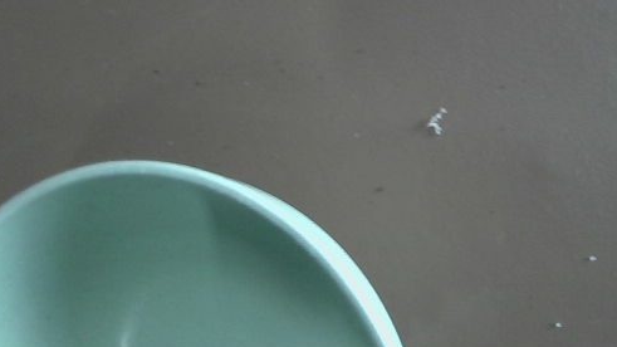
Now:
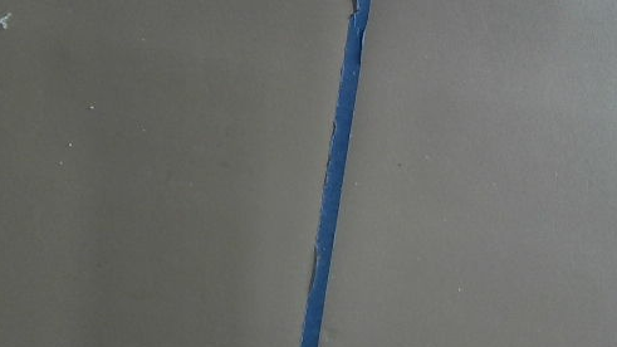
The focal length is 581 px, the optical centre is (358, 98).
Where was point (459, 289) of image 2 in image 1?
out of view
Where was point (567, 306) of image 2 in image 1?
out of view
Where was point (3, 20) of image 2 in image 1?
[434, 121]
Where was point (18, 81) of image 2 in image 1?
[462, 218]
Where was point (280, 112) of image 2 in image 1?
out of view
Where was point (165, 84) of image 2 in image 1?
out of view
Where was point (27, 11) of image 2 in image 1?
[471, 104]
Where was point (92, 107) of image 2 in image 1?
[590, 256]
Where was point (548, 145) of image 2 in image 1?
out of view
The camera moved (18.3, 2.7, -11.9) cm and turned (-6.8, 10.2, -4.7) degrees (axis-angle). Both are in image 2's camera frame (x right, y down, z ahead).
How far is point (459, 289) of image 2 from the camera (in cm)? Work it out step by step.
Match in image 1: out of view, so can't triangulate
Estimated depth ≈ 33.4 cm
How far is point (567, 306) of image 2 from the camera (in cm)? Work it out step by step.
Match in image 1: out of view, so can't triangulate
Estimated depth ≈ 33.7 cm
